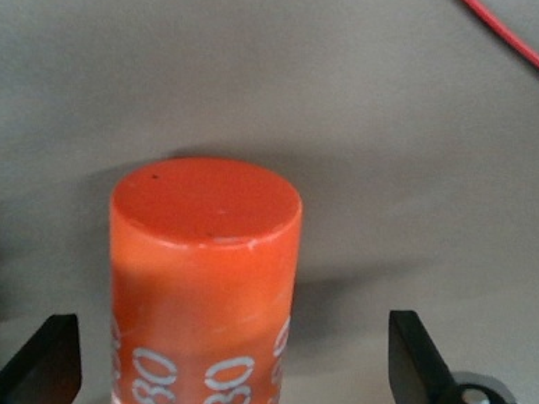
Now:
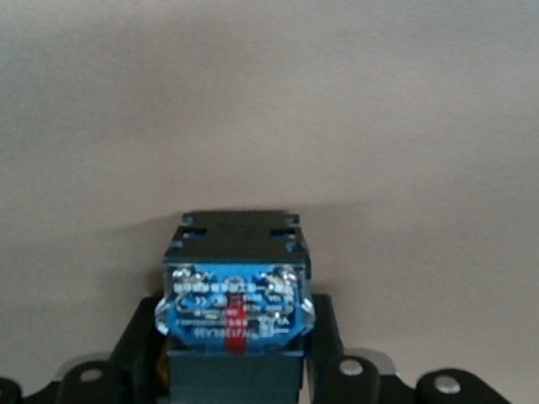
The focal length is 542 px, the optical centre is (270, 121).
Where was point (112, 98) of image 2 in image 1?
out of view
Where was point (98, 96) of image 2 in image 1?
out of view
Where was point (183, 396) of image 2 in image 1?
moved
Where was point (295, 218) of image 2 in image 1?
out of view
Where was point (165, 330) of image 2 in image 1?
moved
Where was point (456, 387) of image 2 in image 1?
on the gripper
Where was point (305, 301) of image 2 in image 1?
out of view
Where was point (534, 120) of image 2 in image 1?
[155, 95]
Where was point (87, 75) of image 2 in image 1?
out of view
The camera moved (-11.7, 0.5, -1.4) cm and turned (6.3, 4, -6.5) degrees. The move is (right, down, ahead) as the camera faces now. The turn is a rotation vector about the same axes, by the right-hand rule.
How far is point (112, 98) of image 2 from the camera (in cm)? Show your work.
Match in image 1: out of view, so can't triangulate
Depth by eye ≈ 14.1 cm
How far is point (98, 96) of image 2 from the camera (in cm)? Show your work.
Match in image 1: out of view, so can't triangulate
Depth by eye ≈ 14.1 cm
